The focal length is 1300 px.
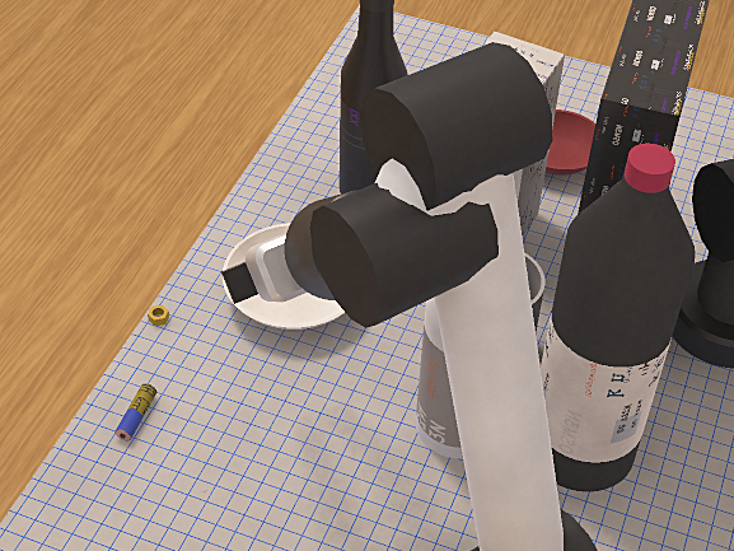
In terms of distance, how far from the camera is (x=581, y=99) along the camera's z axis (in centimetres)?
136.1

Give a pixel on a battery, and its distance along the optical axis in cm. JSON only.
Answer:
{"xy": [135, 411], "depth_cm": 104.8}

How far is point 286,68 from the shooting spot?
2.878 meters

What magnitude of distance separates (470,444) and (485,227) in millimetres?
154

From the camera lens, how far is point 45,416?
7.228 ft

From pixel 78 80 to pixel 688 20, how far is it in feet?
6.833

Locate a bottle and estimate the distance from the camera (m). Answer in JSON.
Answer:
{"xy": [613, 321], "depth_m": 0.877}

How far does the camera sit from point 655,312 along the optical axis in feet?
2.861

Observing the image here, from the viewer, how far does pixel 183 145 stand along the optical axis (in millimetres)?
2690

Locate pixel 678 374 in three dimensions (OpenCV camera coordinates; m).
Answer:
(0.267, 0.085, 1.107)

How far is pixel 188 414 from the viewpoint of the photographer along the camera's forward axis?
1065mm

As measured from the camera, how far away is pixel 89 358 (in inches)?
90.29

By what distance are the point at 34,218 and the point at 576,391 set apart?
179.0 centimetres

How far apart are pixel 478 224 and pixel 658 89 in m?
0.262

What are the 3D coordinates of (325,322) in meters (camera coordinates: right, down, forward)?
(-0.036, 0.040, 1.101)

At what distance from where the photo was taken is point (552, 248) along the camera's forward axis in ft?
3.963
